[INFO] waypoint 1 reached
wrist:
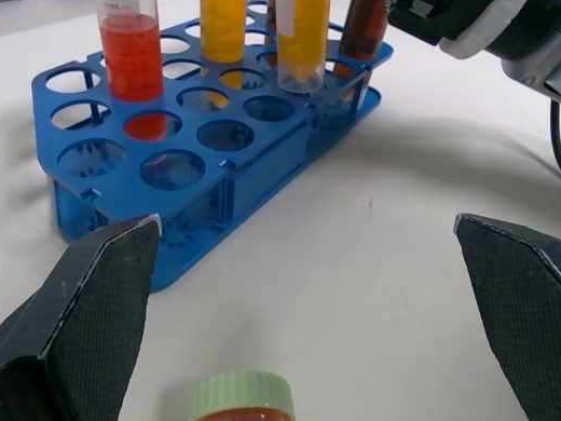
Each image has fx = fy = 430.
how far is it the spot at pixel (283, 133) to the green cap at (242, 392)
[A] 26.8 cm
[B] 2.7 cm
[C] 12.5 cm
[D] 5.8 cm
C
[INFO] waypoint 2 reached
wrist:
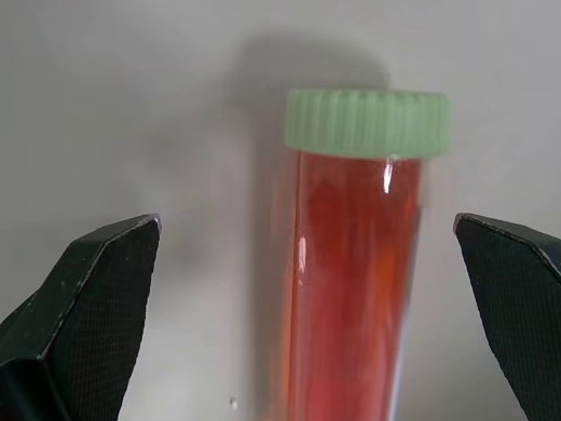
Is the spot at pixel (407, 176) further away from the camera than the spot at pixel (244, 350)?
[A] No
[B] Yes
A
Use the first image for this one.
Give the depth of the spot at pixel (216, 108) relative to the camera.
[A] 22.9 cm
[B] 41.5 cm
A
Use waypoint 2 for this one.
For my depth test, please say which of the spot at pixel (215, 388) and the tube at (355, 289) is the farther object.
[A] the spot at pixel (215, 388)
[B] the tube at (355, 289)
A
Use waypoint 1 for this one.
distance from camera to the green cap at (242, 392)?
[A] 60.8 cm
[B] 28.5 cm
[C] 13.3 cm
C
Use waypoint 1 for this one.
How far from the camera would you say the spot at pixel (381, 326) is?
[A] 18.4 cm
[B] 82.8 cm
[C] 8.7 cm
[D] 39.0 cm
A
